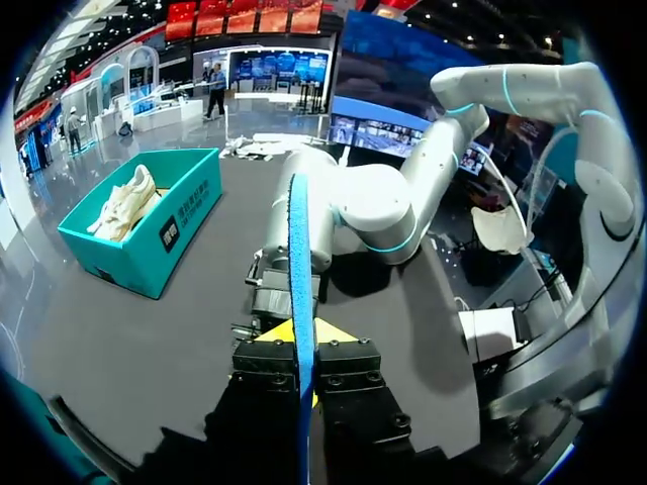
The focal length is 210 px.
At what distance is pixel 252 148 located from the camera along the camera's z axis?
2.880 metres

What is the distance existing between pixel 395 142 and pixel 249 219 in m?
1.860

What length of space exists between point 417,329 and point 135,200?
68.5 centimetres

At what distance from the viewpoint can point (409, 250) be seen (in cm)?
32.2

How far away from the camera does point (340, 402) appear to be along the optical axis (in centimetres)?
6.0

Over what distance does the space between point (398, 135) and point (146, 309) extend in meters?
2.178

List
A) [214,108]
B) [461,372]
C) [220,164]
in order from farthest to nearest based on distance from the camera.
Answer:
[214,108] → [220,164] → [461,372]

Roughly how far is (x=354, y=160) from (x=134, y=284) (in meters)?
2.117

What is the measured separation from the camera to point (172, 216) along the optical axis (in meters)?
0.337

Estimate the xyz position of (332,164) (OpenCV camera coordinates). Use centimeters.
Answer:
(2.5, -12.1, 31.8)

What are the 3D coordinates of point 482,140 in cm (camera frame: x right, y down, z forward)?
(181.1, -109.6, 160.2)

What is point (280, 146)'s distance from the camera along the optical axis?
304.5 cm

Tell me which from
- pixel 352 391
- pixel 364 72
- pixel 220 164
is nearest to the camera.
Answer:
pixel 352 391

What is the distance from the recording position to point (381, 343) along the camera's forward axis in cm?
32.3

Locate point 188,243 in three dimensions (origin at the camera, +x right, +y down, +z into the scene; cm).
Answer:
(-28.3, 0.3, 41.6)

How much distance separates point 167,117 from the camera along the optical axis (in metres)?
3.291

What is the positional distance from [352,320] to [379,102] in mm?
1915

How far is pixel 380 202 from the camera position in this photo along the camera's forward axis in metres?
0.254

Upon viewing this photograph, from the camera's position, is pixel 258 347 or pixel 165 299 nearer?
pixel 258 347

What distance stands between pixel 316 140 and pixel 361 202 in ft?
11.623

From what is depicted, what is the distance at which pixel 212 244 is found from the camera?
0.431m

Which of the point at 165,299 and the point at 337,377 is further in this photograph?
the point at 165,299

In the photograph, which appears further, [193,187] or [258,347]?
[193,187]
